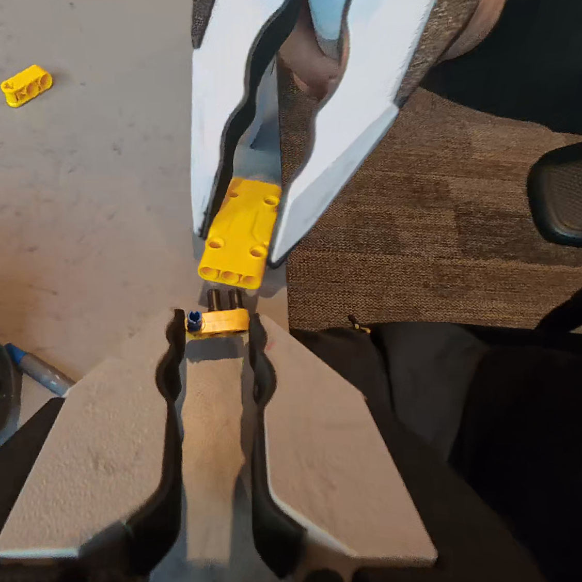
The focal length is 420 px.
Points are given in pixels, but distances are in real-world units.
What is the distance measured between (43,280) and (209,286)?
6.8cm

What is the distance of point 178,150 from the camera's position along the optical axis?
20.3 cm

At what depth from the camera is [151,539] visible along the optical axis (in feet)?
0.203

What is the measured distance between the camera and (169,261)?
17.5 cm

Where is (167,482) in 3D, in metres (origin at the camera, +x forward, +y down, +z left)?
(0.067, 0.034, 0.022)

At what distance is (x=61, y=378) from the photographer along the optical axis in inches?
5.31

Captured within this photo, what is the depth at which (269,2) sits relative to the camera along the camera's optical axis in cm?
15.8

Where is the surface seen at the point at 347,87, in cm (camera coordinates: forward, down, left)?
(15.6, -6.5, -1.6)

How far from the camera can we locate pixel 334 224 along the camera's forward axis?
108.8 cm

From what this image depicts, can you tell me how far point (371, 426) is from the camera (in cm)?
8.8

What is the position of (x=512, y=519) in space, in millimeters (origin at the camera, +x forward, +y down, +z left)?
(212, 115, -107)

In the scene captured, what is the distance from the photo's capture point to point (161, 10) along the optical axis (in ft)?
0.801

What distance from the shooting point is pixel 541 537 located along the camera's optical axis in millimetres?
196
